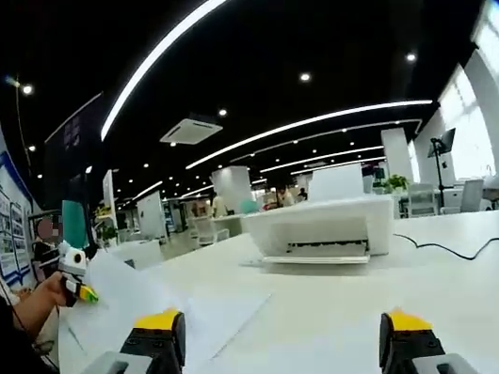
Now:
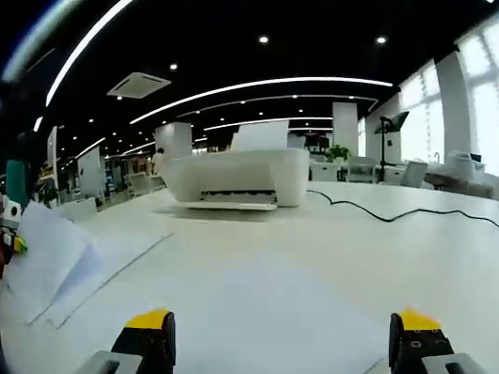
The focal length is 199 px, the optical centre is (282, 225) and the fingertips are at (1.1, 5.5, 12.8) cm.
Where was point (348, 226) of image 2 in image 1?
[440, 272]
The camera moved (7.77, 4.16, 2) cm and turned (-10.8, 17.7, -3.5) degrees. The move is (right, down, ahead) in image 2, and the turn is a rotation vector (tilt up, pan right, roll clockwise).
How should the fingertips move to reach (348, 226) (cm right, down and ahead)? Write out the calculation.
Same point in image 1: (440, 272)
Lens distortion: too large to triangulate
Estimated depth ≈ 35.6 cm
Right of the camera ≈ 12.4 cm
Down from the camera ≈ 0.2 cm
Offset = (right, down, depth) - fingertips = (12.4, 0.2, 35.6) - (1.1, 5.5, 12.8) = (11.3, -5.3, 22.8) cm
Between the fingers? no
